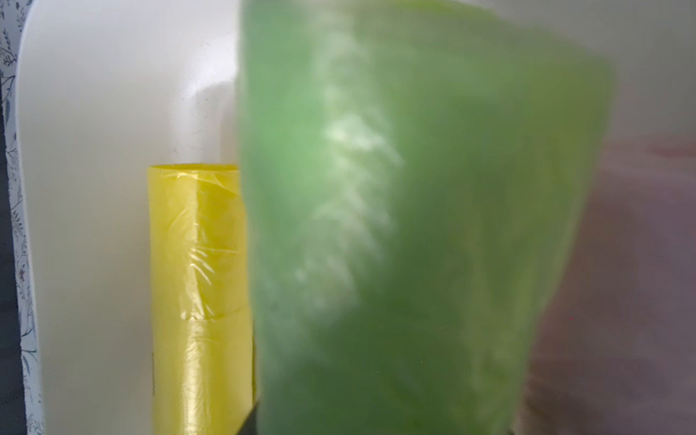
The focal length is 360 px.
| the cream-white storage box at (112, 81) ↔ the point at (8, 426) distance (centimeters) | 57.2 |
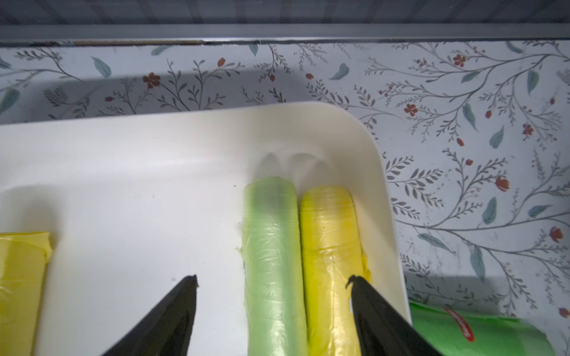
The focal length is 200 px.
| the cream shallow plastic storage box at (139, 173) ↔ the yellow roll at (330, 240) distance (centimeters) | 19.1 |
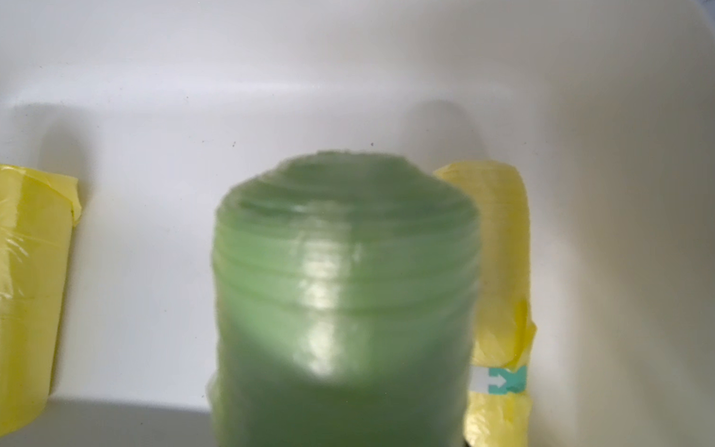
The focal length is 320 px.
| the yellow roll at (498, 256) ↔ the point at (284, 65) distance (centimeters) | 14.6 |
